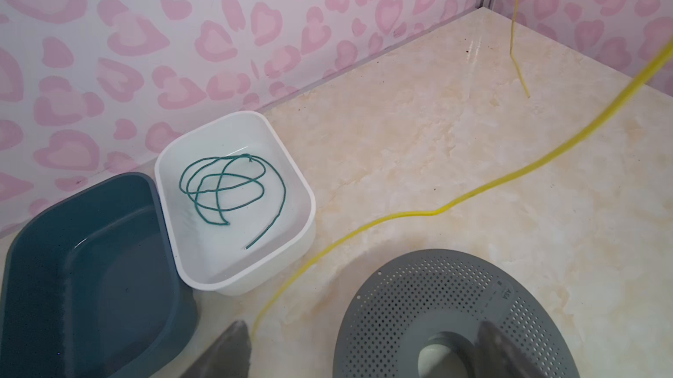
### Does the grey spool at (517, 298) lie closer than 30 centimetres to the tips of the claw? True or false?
True

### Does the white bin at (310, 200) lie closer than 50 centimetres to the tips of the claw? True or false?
True

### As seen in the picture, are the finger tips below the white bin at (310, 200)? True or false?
True

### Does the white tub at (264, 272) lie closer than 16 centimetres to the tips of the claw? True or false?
False

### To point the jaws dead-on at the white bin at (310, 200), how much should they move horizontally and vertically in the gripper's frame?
5.6 centimetres to the left, 10.0 centimetres down

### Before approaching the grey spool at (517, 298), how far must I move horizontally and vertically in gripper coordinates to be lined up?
14.9 centimetres to the right, 13.2 centimetres down

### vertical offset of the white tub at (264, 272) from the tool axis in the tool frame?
15.4 centimetres down

